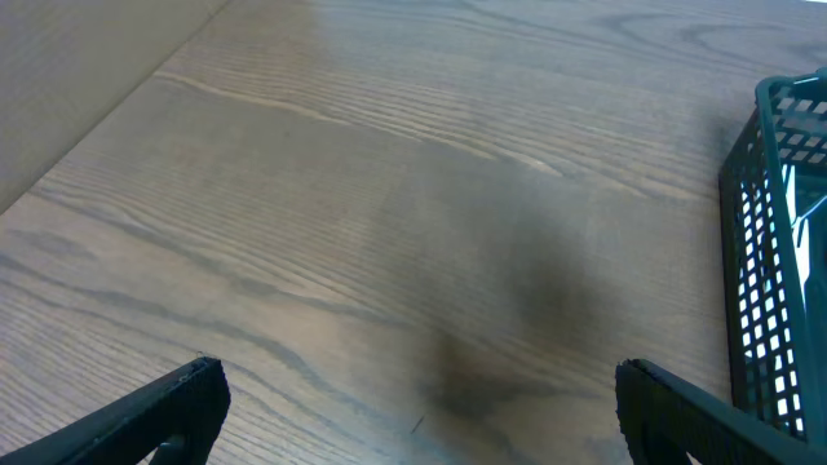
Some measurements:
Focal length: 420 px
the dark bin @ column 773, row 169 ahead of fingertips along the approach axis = 0.198 metres
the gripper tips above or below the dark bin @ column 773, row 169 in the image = below
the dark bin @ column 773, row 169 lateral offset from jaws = right 0.238 metres
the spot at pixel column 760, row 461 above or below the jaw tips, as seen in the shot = below
